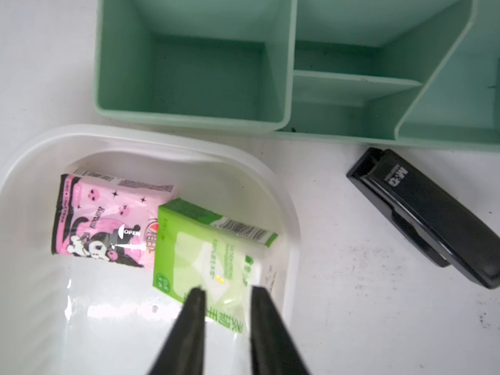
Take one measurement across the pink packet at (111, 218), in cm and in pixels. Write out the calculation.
Physical size ≈ 6.4 cm
Edges: (56, 209), (157, 227)
Size in pixels = √((157 - 56)² + (227 - 209)²) = 103 px
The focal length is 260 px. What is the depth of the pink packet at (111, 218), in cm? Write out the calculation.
Distance = focal length · physical size / size in pixels = 260 · 6.4 / 103 = 16.2 cm
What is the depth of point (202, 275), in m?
0.14
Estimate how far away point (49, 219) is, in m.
0.18
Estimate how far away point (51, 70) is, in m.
0.20
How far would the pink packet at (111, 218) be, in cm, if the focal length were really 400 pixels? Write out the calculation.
Distance = focal length · physical size / size in pixels = 400 · 6.4 / 103 = 24.9 cm
